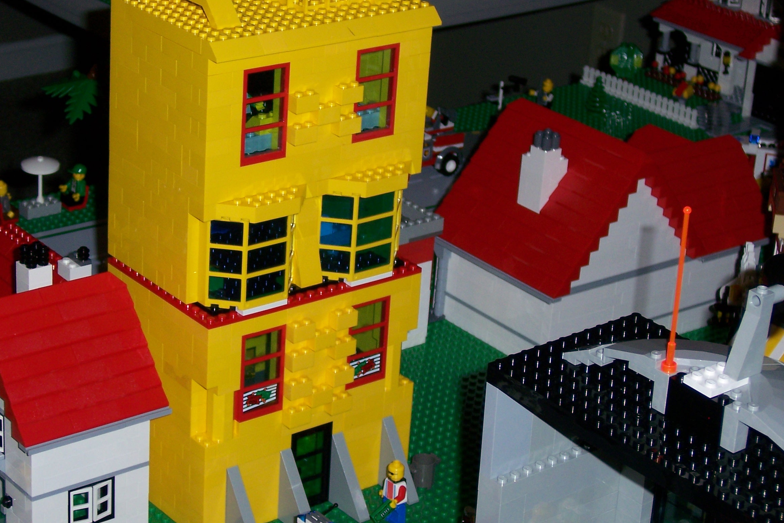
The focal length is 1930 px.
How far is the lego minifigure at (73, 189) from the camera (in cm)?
165.2
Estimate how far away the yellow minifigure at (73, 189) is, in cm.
165.2
